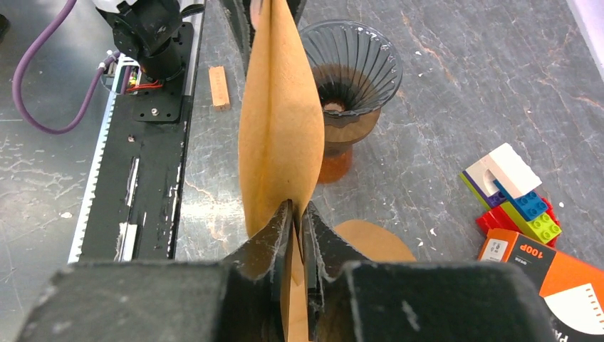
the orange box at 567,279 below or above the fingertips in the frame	below
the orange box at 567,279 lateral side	right
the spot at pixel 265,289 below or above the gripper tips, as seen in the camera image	below
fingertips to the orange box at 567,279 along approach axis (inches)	1.5
